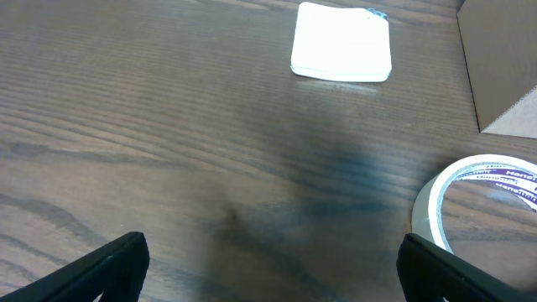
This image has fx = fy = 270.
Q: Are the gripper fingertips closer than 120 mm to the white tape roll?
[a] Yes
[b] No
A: b
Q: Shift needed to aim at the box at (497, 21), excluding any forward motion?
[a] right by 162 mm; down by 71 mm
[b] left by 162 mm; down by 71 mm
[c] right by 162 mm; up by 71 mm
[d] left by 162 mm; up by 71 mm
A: c
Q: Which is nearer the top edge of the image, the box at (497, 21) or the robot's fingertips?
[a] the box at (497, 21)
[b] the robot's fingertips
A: a
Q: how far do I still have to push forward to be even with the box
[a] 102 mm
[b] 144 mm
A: b
